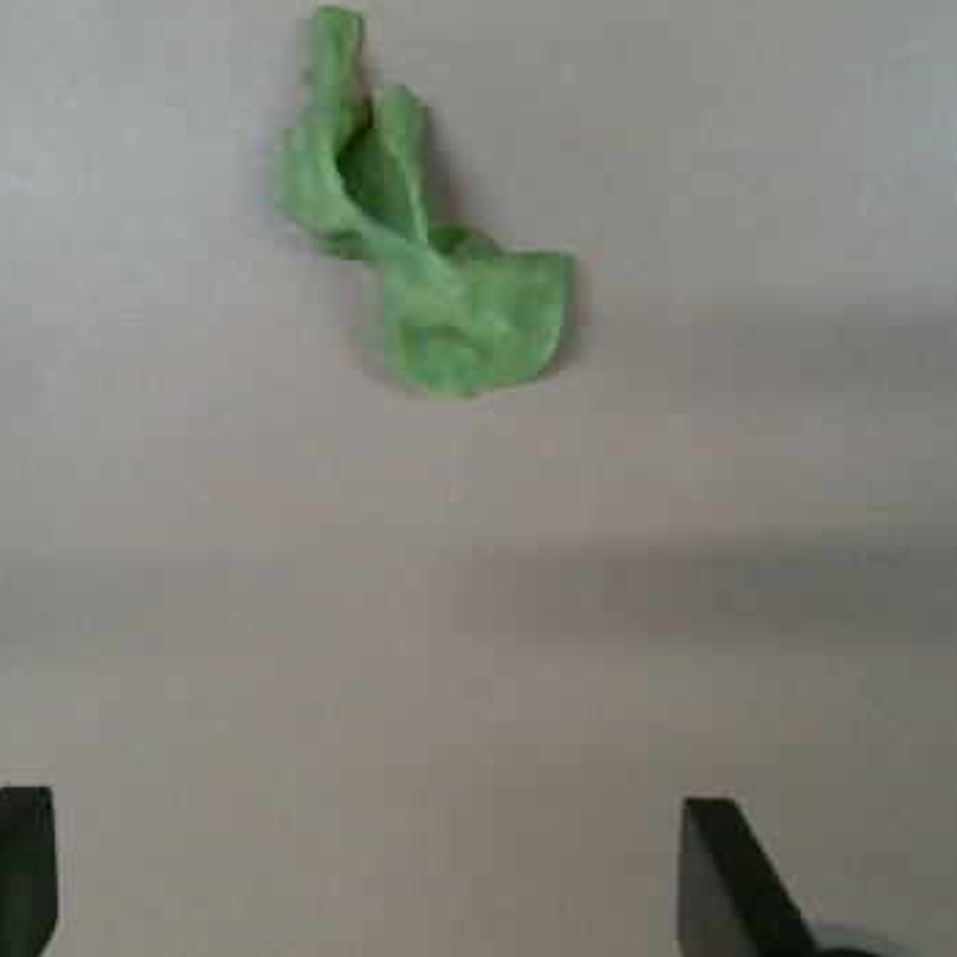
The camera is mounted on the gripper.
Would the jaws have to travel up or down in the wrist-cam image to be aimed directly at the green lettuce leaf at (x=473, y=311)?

up

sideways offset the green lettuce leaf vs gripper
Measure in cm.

right by 2.1 cm

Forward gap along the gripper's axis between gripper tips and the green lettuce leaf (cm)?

around 16.6 cm

